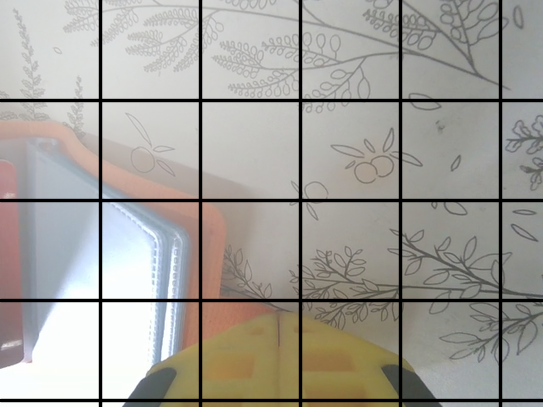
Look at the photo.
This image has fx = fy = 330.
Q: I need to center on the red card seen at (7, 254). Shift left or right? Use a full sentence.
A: To center on the red card seen at (7, 254), the arm must translate left.
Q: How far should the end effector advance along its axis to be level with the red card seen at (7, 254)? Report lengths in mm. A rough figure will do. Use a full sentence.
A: Counting only the direction the gripper points, the red card seen at (7, 254) is ahead of the jaw tips by 17 mm.
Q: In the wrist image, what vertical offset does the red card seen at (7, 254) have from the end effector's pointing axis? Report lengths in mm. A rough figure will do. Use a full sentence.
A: In the wrist view, the vertical jog that puts the tool tip in line with the red card seen at (7, 254) is 14 mm up.
